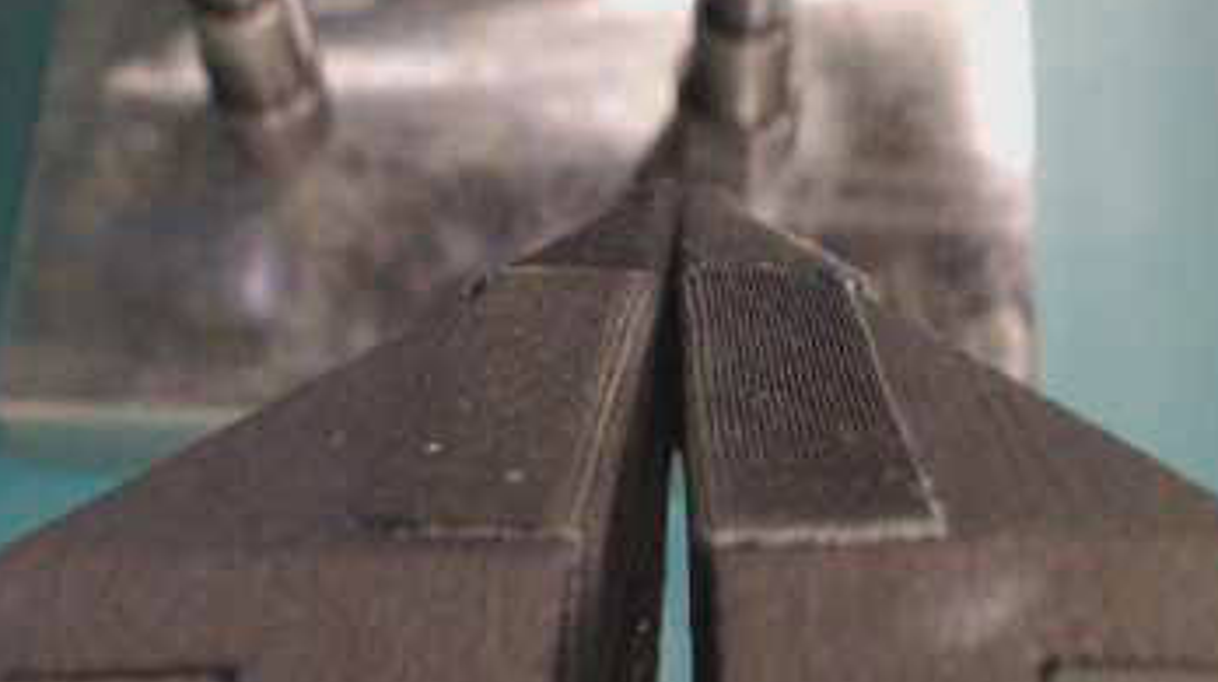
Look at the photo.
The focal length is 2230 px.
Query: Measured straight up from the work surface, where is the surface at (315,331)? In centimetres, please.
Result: Approximately 2.2 cm.
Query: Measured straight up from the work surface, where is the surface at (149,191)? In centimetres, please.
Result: Approximately 2.2 cm.
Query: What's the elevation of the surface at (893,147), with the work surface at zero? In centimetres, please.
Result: Approximately 2.2 cm.
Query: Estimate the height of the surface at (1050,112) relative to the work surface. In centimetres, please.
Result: Approximately 0.0 cm.
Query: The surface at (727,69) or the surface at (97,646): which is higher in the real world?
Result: The surface at (97,646).
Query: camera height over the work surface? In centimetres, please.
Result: Approximately 31.7 cm.
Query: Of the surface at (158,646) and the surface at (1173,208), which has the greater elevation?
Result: The surface at (158,646).
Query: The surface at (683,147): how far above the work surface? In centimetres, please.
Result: Approximately 2.7 cm.
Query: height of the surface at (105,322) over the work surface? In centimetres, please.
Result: Approximately 2.2 cm.
